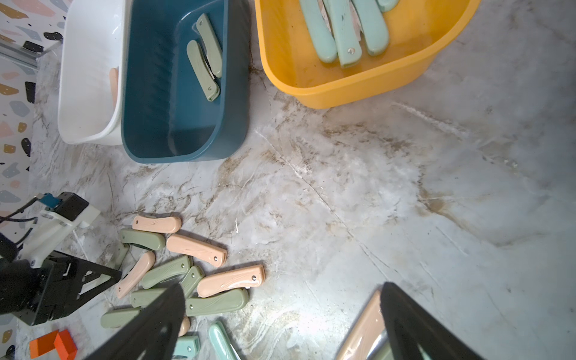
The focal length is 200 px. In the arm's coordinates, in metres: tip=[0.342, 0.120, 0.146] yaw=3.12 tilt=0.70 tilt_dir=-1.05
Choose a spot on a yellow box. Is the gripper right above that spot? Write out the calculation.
Yellow box: pixel (424, 24)
Spot straight below the gripper: (334, 245)
Error right in the picture ≈ 0.092 m
Error up in the picture ≈ 0.202 m
Picture right, in the arm's axes = (cos(yaw), sin(yaw)) = (cos(3.12), sin(3.12)) = (-1.000, 0.022)
Picture up, in the arm's axes = (-sin(yaw), cos(yaw)) = (-0.022, -1.000)
Move = error right × picture right + error up × picture up = 0.092 × (-1.000, 0.022) + 0.202 × (-0.022, -1.000) = (-0.096, -0.200) m
New position = tip + move = (0.342, 0.120) + (-0.096, -0.200) = (0.246, -0.080) m
Distance to move = √((-0.096)² + (-0.200)²) = 0.222 m
Lined up (within 0.02 m)? 0.222 ≥ 0.02, so no
